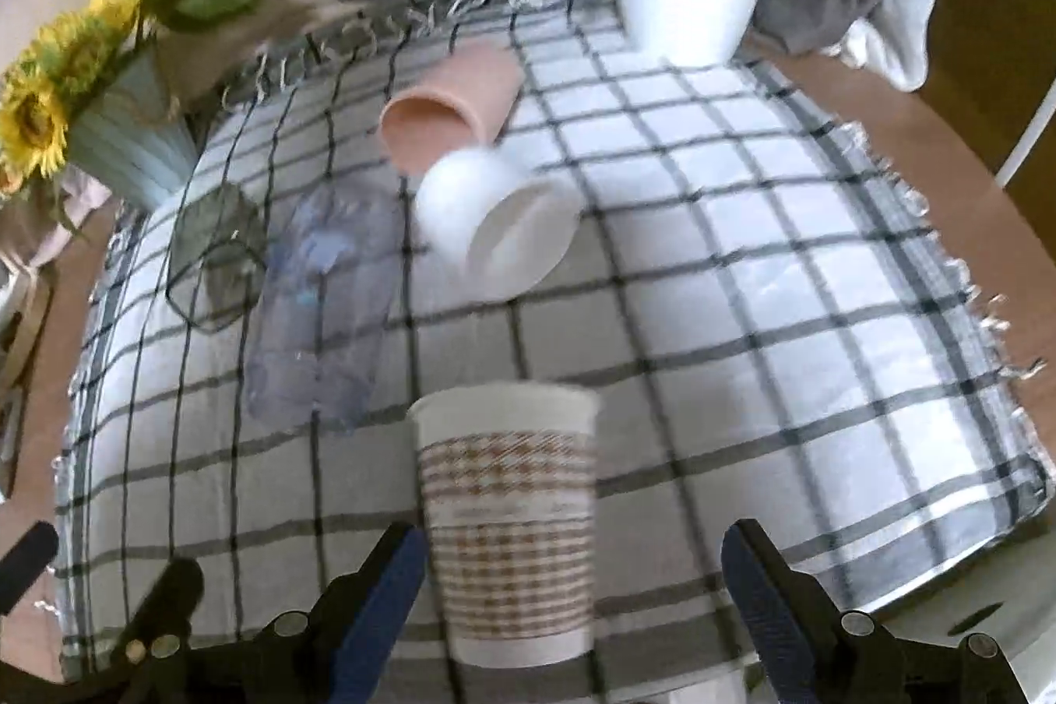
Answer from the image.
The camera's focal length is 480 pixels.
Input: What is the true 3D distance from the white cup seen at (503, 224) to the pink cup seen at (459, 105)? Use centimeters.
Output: 9.8
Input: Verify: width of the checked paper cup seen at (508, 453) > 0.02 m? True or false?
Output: True.
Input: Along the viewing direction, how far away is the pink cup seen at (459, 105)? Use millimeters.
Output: 233
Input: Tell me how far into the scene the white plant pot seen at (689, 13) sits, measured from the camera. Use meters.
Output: 0.292
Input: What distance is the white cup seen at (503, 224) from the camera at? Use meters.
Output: 0.208
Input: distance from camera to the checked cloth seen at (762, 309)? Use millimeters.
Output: 240
